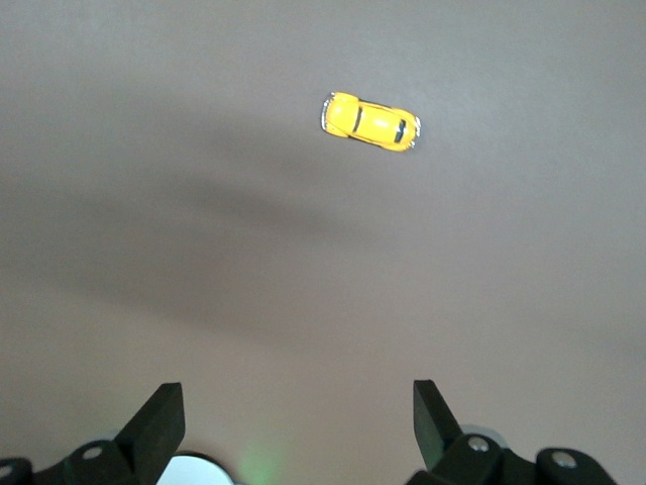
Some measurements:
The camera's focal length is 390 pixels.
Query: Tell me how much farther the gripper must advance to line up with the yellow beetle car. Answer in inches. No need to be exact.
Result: 11
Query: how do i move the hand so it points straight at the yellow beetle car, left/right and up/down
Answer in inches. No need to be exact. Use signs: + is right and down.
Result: (2, -7)
